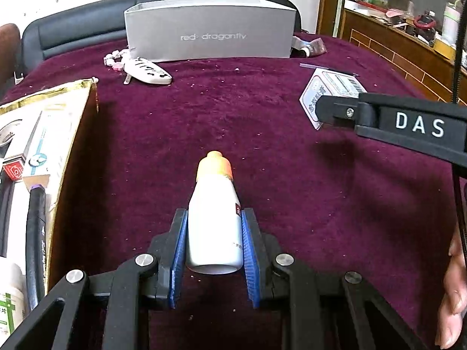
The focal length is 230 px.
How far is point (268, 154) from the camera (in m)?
0.21
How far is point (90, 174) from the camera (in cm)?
18.6
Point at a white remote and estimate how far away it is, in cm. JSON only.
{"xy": [140, 68], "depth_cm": 29.6}
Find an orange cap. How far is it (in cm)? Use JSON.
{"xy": [214, 163], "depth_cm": 13.3}
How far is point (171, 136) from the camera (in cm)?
22.4
